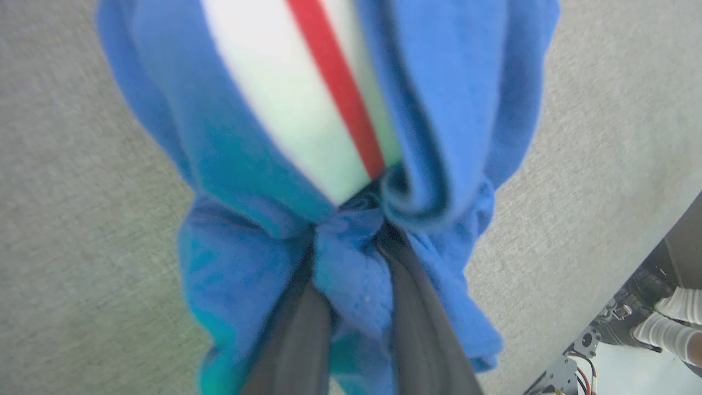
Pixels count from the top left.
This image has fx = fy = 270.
Query: which is nearer, the point at column 69, row 184 or the point at column 510, row 233
Result: the point at column 69, row 184
Query: which is nearer, the point at column 595, row 76 or the point at column 79, row 271
Result: the point at column 79, row 271
Query: which is nearer, the point at column 128, row 257 or the point at column 606, row 151
Result: the point at column 128, row 257
Query: what's the real distance the point at column 131, row 192 to the point at column 510, row 233
Give it in millimeters. No need to be exact. Don't use digits.
Result: one hundred sixty-eight millimetres
